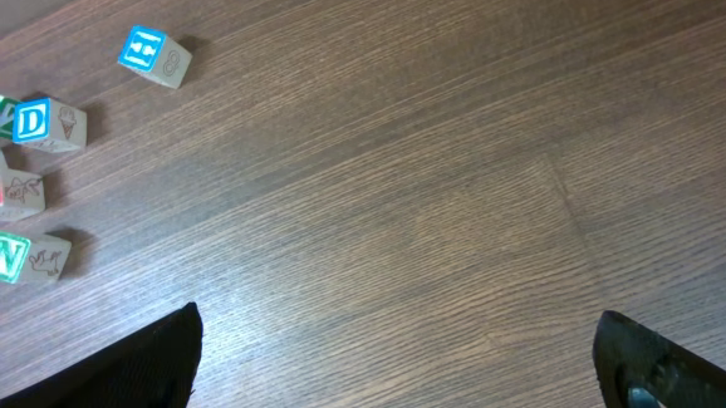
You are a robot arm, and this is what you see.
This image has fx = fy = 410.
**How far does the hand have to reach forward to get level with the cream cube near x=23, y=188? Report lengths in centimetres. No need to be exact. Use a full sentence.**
Along where the gripper points, the separation between its tips and the cream cube near x=23, y=188 is 19 cm.

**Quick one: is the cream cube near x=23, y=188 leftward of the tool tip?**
yes

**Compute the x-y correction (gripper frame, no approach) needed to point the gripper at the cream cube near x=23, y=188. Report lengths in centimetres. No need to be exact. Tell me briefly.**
Move 28 cm left and 6 cm down.

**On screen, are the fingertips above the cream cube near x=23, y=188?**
No.

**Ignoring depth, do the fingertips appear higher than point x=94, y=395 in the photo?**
Yes.

